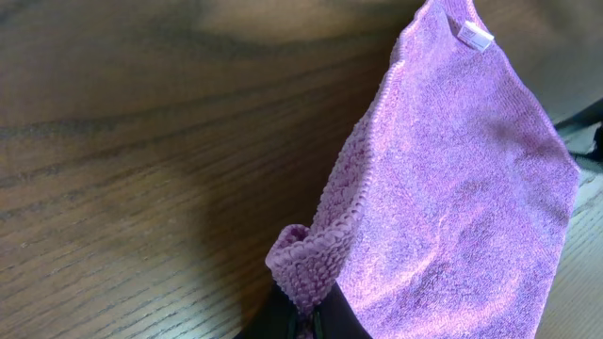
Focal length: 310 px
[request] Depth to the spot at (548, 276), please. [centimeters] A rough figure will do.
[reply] 23 cm
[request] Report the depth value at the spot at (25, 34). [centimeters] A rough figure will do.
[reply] 14 cm
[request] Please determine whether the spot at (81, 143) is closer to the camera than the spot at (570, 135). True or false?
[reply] true
